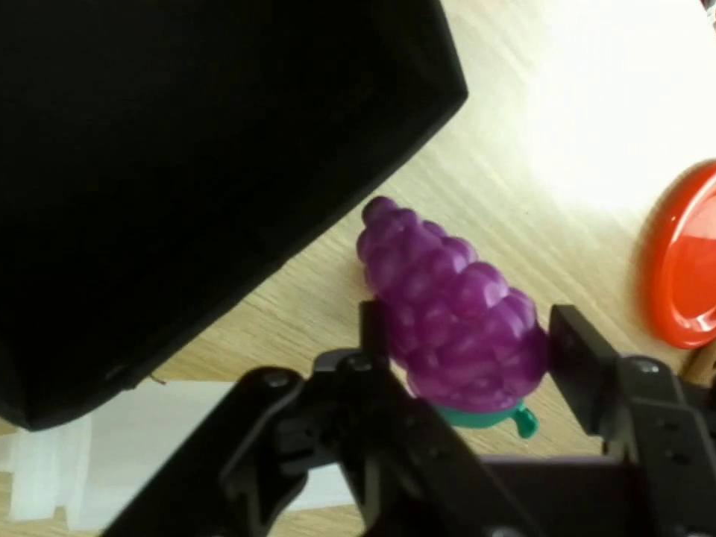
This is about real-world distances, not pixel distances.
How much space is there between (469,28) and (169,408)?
0.664 ft

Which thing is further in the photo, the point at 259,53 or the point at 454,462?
the point at 259,53

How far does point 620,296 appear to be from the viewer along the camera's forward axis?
352 millimetres

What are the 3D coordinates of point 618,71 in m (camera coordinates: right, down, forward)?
(0.142, -0.107, 0.294)

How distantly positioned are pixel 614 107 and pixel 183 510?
30.3 cm

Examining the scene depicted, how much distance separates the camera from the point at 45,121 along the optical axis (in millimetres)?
177

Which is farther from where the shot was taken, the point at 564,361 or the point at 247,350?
the point at 247,350

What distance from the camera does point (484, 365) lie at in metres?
0.148

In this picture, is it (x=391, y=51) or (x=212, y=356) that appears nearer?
(x=391, y=51)

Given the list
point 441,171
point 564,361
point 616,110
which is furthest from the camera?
point 616,110

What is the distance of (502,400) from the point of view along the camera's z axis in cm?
15.0

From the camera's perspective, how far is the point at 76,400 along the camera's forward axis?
0.513 feet

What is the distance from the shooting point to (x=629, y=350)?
374mm

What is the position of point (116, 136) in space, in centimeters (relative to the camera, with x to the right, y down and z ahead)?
(-8.1, -4.5, 18.8)

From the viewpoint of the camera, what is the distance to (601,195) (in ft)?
1.034

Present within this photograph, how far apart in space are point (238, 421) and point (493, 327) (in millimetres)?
77

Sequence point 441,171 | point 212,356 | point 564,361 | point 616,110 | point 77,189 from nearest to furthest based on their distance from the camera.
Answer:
point 564,361
point 77,189
point 212,356
point 441,171
point 616,110

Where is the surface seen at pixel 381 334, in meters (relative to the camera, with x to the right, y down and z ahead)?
(0.006, 0.017, 0.142)

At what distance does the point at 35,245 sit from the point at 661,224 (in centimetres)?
34.7

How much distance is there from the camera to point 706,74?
330mm

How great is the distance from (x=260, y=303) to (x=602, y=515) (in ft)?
0.560

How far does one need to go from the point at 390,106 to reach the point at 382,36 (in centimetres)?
2.6

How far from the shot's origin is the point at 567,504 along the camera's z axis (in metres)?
0.085
